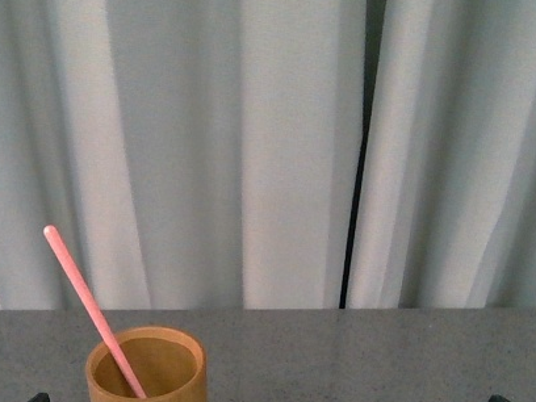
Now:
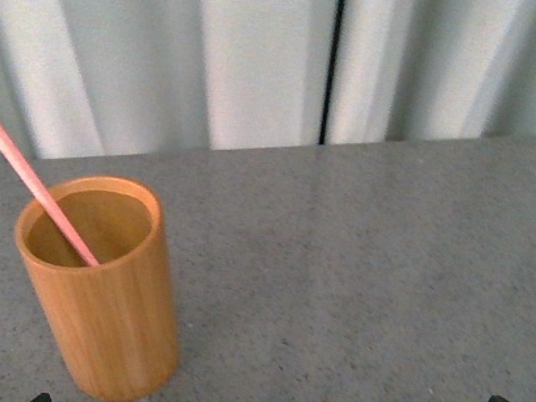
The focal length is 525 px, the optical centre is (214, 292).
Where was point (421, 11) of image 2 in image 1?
[423, 204]
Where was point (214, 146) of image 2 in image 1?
[247, 306]
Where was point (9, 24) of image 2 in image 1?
[88, 203]
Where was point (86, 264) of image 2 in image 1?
[138, 397]
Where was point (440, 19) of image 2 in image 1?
[441, 211]
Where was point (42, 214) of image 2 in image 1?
[107, 354]
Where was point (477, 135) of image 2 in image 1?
[482, 306]
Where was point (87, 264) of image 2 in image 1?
[139, 398]
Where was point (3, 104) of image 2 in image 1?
hidden
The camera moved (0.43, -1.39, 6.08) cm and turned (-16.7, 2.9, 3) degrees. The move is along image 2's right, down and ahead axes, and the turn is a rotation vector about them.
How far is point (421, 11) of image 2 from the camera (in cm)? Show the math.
Match in image 1: (423, 204)
Lens distortion: small
With the camera's turn undone = (423, 204) rotated by (16.7, -2.9, -3) degrees = (403, 26)
Parallax in x = 403 - 421 = -18 px
Pixels from centre = 403 - 214 = 189 px
Depth = (focal length * move right - pixels from centre * move ahead) / parallax = (525 * 0.43 - 189 * 6.08) / (-18) = (225.75 - 1149.12) / (-18) = -923.37 / (-18) = 51.3 cm
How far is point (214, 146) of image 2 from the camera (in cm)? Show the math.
Match in image 1: (247, 306)
Lens distortion: small
With the camera's turn undone = (247, 306) rotated by (16.7, -2.9, -3) degrees = (217, 149)
Parallax in x = 217 - 214 = 3 px, too small to triangulate
Estimated depth ≈ 57.1 cm
